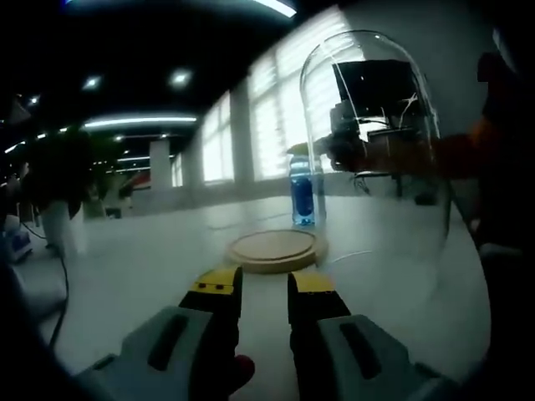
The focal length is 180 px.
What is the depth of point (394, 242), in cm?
24.3
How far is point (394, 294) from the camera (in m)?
0.123
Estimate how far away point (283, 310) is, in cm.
14.0
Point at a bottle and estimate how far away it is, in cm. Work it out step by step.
Position in the image: (299, 166)
Opposite edges: (291, 191), (312, 189)
Size in pixels = √((312 − 291)² + (191 − 189)²) = 21 px
Physical size ≈ 5.6 cm
Depth = focal length × physical size / size in pixels = 180 × 5.6 / 21 = 48.0 cm
